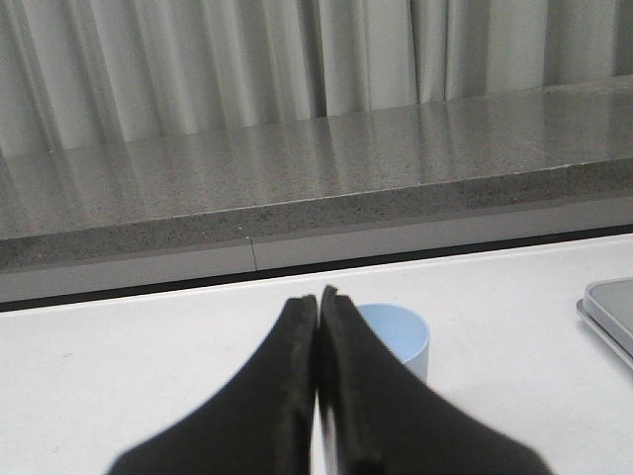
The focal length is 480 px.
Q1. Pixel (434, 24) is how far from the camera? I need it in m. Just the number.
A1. 1.074

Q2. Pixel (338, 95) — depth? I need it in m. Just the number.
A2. 1.146

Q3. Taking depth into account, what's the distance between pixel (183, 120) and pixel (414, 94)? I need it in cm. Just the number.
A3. 54.6

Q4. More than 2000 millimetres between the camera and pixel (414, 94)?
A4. No.

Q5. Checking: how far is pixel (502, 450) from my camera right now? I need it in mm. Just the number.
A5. 61

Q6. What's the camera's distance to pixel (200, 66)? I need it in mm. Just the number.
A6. 1126

